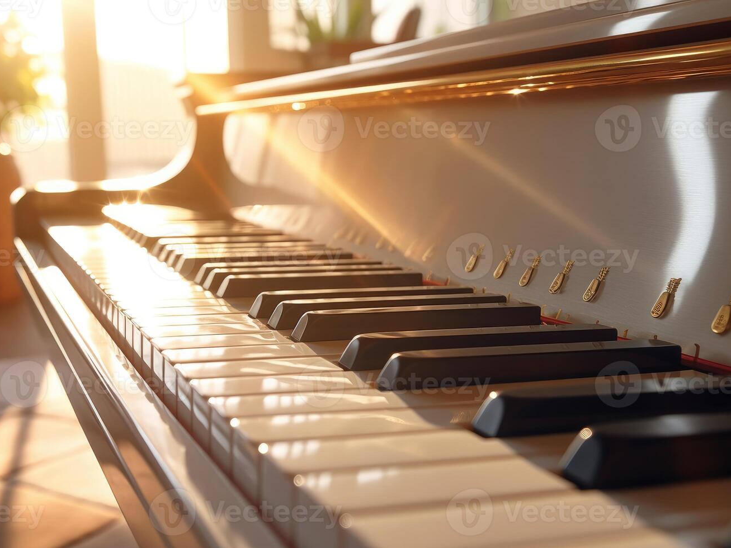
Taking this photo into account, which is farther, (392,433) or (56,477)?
(56,477)

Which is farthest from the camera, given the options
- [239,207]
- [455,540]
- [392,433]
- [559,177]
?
[239,207]

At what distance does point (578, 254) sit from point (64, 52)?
17.4 feet

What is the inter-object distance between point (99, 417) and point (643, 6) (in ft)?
2.78

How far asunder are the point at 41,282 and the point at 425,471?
1421 millimetres

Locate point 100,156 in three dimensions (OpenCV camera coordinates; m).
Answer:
(-2.00, -0.88, 5.69)

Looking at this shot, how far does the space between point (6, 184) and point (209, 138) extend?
2.55m

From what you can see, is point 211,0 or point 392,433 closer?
point 392,433

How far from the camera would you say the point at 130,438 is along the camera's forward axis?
2.63ft

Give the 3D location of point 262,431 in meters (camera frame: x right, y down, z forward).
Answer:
(-0.08, 0.12, 0.55)

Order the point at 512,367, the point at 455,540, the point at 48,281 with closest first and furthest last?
the point at 455,540
the point at 512,367
the point at 48,281

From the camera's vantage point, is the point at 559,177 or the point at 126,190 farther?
the point at 126,190

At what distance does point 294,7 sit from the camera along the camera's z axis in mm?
5789

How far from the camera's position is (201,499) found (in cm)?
58

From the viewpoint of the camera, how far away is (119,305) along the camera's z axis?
109 cm

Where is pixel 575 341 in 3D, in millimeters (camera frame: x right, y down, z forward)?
(218, 71, 786)

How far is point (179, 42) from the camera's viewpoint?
5.83 metres

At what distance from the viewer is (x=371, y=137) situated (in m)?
1.53

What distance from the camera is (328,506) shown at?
43 cm

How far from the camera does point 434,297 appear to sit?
1.01 m

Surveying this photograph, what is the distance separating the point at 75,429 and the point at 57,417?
0.16 metres

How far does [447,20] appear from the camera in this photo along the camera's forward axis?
4789 mm

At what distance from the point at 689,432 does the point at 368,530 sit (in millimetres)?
214
